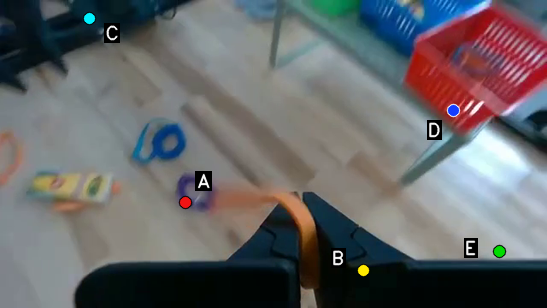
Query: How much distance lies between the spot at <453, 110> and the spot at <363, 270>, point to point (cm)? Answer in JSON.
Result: {"answer_cm": 29.9}
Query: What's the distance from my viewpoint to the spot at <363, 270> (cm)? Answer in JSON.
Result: {"answer_cm": 5.0}
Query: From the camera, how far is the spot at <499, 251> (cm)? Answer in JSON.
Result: {"answer_cm": 38.8}
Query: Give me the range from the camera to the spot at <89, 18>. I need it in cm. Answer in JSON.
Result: {"answer_cm": 47.8}
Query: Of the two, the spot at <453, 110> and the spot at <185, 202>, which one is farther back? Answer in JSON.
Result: {"answer": "spot at <185, 202>"}
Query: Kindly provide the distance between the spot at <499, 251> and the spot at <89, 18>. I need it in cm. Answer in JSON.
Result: {"answer_cm": 75.2}
